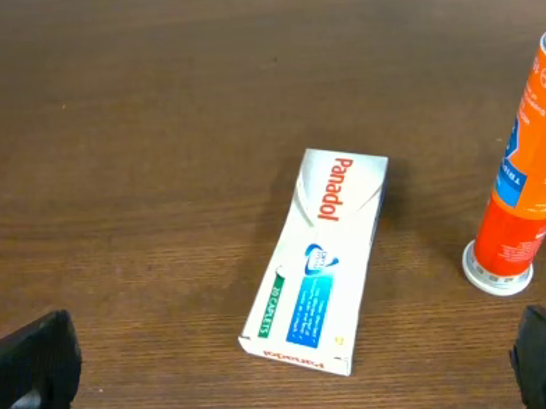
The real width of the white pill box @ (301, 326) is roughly two inches.
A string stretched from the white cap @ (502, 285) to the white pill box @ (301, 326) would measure four inches.
